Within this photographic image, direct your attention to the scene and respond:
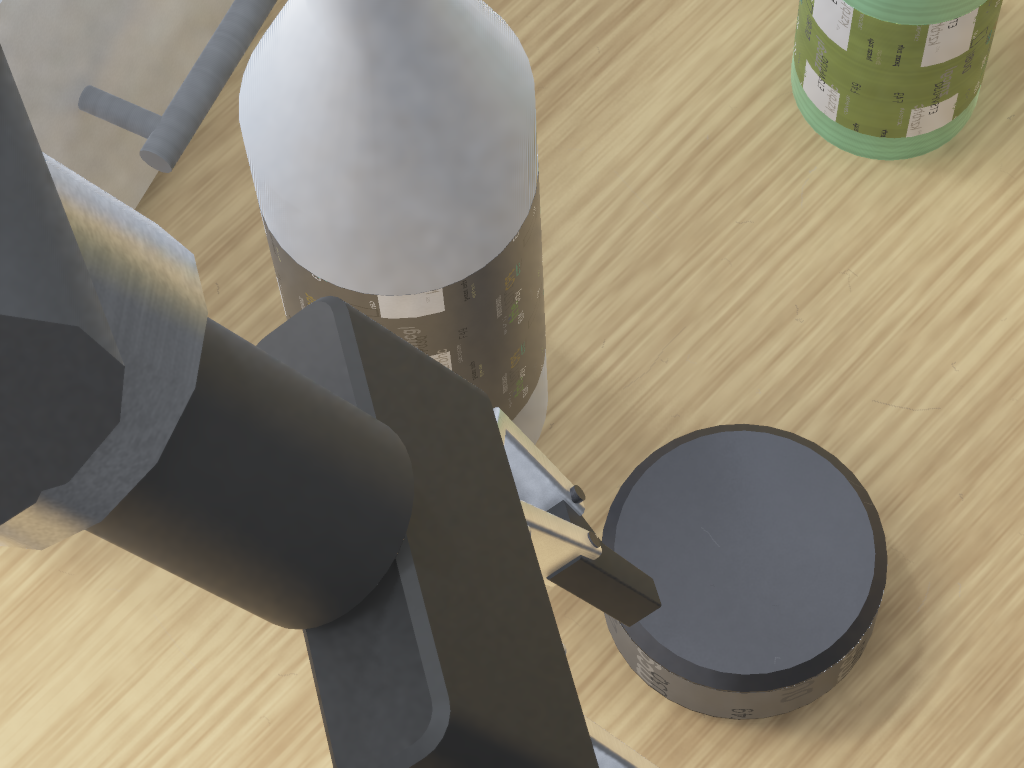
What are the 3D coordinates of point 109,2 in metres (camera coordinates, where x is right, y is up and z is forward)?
(-0.119, 0.113, 0.792)

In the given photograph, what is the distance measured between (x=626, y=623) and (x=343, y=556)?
156 millimetres

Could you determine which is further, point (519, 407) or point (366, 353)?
point (519, 407)

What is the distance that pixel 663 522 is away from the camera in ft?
2.62

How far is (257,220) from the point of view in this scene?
88.3cm

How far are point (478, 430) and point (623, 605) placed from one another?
0.08 metres

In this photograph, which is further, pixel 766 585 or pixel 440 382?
pixel 766 585

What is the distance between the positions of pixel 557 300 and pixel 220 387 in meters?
0.36

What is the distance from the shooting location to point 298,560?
543 millimetres

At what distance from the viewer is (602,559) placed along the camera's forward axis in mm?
672

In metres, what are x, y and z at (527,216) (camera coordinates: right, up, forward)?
(0.004, 0.044, 0.711)

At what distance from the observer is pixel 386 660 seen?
1.810 ft

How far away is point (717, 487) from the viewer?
0.80m

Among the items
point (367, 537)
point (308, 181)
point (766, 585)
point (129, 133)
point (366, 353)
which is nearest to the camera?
point (367, 537)

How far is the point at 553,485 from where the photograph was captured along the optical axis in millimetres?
671

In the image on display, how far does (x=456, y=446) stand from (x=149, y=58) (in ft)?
0.89

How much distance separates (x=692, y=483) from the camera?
0.80m

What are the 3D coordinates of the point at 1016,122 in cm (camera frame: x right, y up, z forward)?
(16.7, 8.7, 89.0)

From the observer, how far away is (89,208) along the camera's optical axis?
49.2cm

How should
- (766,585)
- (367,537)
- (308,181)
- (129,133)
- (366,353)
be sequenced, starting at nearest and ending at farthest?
(367,537)
(366,353)
(308,181)
(766,585)
(129,133)

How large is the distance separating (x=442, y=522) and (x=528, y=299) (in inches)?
7.03

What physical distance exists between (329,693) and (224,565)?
0.04 metres
